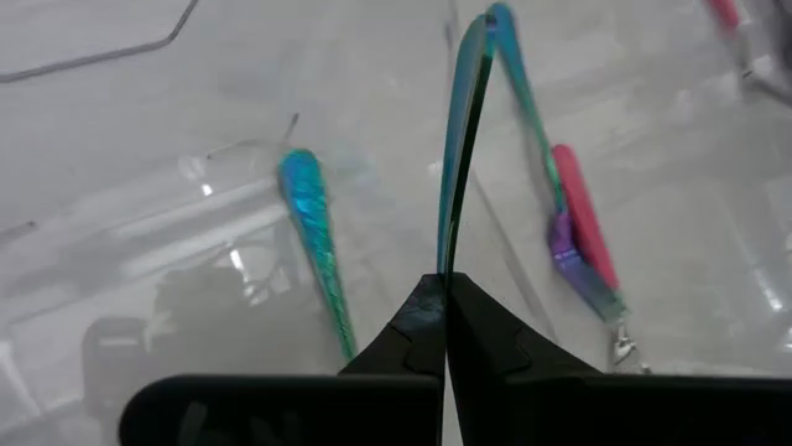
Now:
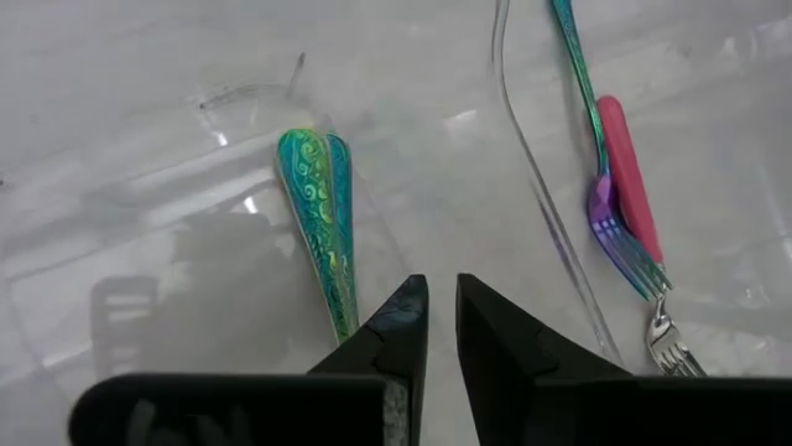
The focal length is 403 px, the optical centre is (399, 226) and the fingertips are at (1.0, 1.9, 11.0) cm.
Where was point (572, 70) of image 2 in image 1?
[530, 124]
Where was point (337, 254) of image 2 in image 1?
[335, 276]
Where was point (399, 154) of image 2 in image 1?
[377, 199]
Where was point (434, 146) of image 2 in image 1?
[410, 192]
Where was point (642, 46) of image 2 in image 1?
[595, 101]
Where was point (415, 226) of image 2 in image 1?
[394, 259]
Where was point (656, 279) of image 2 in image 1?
[615, 305]
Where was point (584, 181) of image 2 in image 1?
[545, 219]
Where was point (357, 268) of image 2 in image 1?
[347, 295]
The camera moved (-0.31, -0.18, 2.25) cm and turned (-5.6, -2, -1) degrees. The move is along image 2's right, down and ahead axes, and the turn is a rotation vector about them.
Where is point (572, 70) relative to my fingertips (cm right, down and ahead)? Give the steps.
Match in image 1: (530, 124)
Lens distortion: small, but there's too little parallax to triangulate reliably
Depth ≈ 21.7 cm
Right of the camera ≈ 9.5 cm
Down from the camera ≈ -8.5 cm
Offset = (right, down, depth) - fingertips = (9.5, -8.5, 21.7) - (1.0, 1.9, 11.0) = (8.5, -10.4, 10.7) cm
Is that point where the fingertips would close? no
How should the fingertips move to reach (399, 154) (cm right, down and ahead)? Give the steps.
Match in image 1: (377, 199)
Lens distortion: small
With the camera's turn undone = (377, 199) rotated by (5.6, 2, 1) degrees = (392, 159)
Parallax in x = 392 - 399 = -7 px, too small to triangulate
Depth ≈ 17.4 cm
Right of the camera = (x - centre x) * depth / focal length = (399 - 399) * 17.4 / 403 = 0.0 cm
Down from the camera = (y - centre y) * depth / focal length = (154 - 226) * 17.4 / 403 = -3.1 cm
Offset = (right, down, depth) - fingertips = (0.0, -3.1, 17.4) - (1.0, 1.9, 11.0) = (-1.0, -5.0, 6.4) cm
Is that point where the fingertips would close? no
